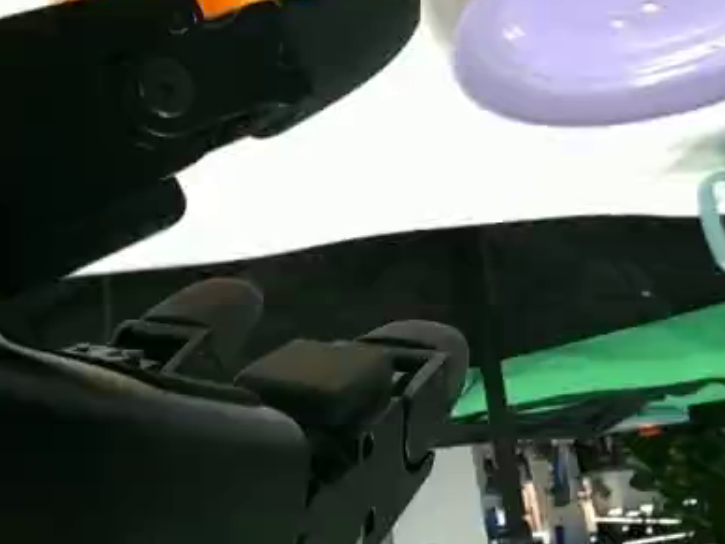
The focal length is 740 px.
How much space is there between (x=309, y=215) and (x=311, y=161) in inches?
3.80

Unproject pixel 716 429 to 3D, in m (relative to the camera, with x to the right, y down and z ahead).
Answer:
(1.928, 0.857, 4.105)

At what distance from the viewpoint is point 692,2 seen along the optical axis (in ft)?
1.043

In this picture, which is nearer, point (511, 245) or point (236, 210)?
point (236, 210)

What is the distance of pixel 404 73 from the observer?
0.346 metres

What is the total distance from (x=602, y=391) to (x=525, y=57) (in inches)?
31.73

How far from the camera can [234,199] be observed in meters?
0.473

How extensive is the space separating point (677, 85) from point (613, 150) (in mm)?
115

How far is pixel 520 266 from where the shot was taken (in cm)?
90.9

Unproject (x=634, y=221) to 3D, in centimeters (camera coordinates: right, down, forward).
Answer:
(33.2, -6.2, 91.4)

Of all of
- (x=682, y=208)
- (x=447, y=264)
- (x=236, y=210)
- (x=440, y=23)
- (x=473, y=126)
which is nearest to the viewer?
(x=440, y=23)

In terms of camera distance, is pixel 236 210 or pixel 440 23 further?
pixel 236 210

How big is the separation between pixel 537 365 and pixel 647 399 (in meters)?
0.355

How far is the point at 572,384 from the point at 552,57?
2.303 feet

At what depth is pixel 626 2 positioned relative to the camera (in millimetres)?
311

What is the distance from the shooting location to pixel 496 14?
0.296 metres

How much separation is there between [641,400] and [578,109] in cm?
93.2

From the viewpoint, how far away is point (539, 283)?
0.909m

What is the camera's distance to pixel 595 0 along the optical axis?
1.002ft

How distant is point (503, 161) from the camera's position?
1.545 ft

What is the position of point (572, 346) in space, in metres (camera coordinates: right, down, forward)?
(0.257, 0.092, 0.918)

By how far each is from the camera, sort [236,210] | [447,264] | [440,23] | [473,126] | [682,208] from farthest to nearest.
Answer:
[447,264], [682,208], [236,210], [473,126], [440,23]

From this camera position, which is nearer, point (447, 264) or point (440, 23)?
point (440, 23)
